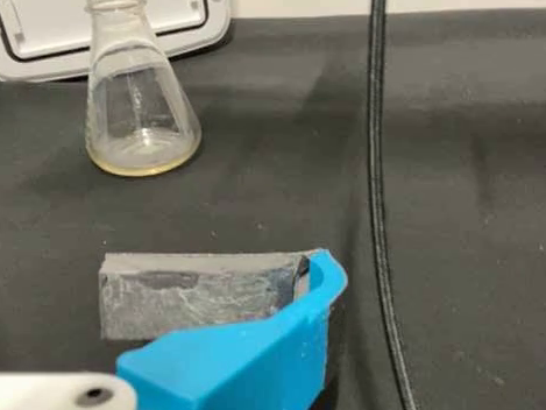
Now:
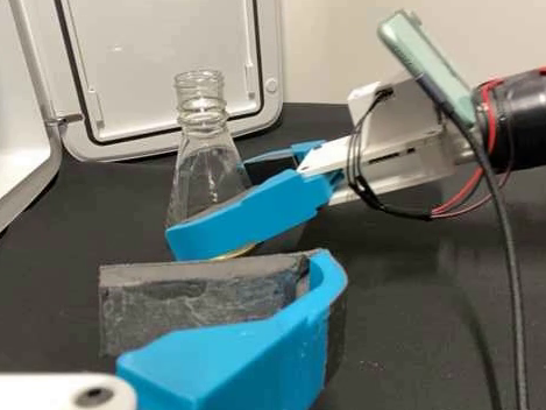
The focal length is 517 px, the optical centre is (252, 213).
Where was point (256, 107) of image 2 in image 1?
[200, 19]
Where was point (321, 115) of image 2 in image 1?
[274, 29]
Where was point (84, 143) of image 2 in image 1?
[3, 60]
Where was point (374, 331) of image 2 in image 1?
[313, 241]
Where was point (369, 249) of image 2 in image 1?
[315, 159]
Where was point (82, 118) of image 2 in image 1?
out of view
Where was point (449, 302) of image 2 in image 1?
[398, 207]
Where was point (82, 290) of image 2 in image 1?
out of view
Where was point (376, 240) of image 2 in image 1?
[323, 150]
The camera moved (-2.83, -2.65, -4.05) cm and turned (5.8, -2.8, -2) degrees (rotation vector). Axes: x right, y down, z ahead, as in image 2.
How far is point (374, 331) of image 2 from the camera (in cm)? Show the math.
Same point in image 1: (313, 241)
Lens distortion: small
With the camera's turn undone = (313, 241) rotated by (-5.8, 2.8, 2) degrees = (338, 297)
Shift in x = 338 − 374 = -36 px
Pixels from centre = 338 − 252 = 86 px
Depth = (focal length × move right − pixels from centre × move ahead) / shift = (517 × (-2.83) − 86 × (-4.05)) / (-36) = (-1463.11 − (-348.3)) / (-36) = -1114.81 / (-36) = 31.0 cm
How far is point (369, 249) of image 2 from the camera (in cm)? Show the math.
Same point in image 1: (315, 159)
Lens distortion: small
With the camera's turn undone = (315, 159) rotated by (-5.8, 2.8, 2) degrees = (341, 214)
Shift in y = 214 − 249 = -35 px
Pixels from centre = 214 − 213 = 1 px
Depth = (focal length × move down − pixels from centre × move ahead) / shift = (517 × (-2.65) − 1 × (-4.05)) / (-35) = (-1370.05 − (-4.05)) / (-35) = -1366 / (-35) = 39.0 cm
